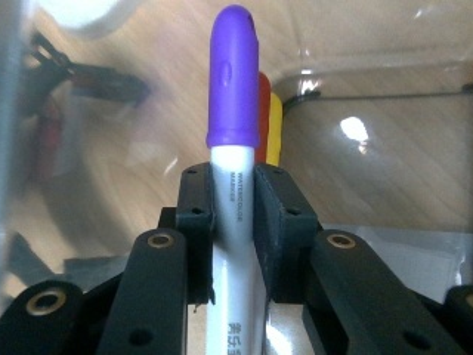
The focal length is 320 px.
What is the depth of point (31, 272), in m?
0.171
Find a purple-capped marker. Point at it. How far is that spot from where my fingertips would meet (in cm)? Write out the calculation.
Where the fingertips would meet: at (225, 196), depth ≈ 11.2 cm
Purple-capped marker: at (231, 133), depth ≈ 9.8 cm
Ahead = object depth - fingertip depth = 9.8 - 11.2 = -1.4 cm
Right of the fingertips ≈ 0.1 cm
Down from the fingertips ≈ -2.0 cm
Straight-line distance = √(ahead² + right² + down²) = √((-1.4)² + 0.1² + (-2.0)²) = 2.4 cm
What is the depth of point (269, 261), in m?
0.081
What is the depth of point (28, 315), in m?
0.055
